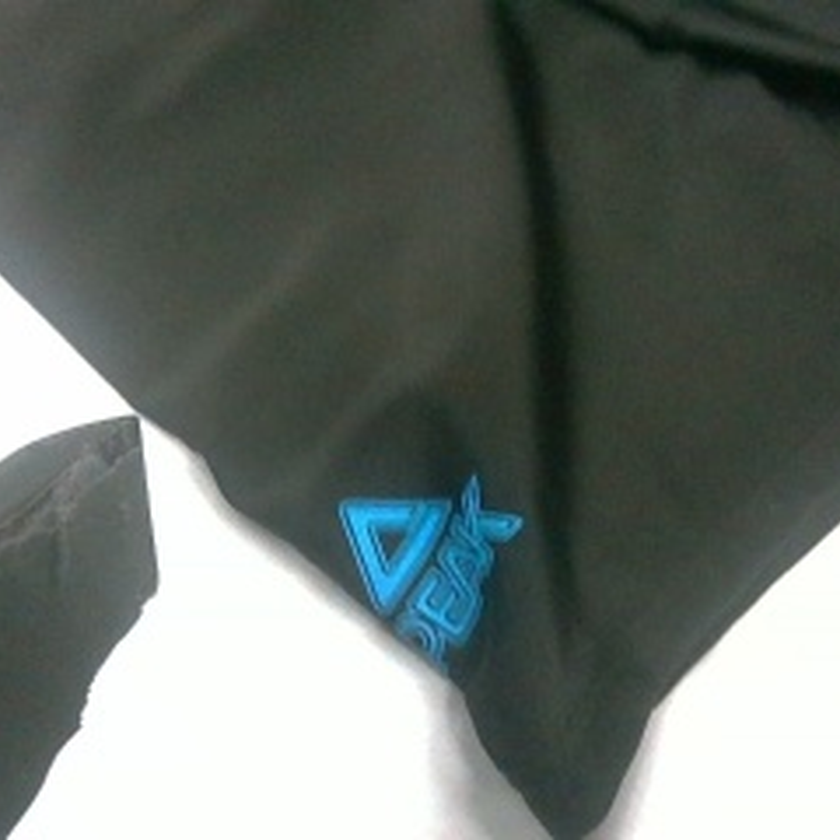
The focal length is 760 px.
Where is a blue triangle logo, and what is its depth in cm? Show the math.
Pixel: (379, 519)
Opposite edges: (395, 502), (395, 607)
Size in the image = 607 - 502 = 105 px
Physical size ≈ 1.9 cm
Distance from the camera = focal length × physical size / size in the image = 760 × 1.9 / 105 = 13.8 cm
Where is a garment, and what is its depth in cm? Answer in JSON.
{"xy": [554, 274], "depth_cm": 17.0}
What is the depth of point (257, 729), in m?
0.13
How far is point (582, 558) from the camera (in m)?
0.14
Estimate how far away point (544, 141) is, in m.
0.19
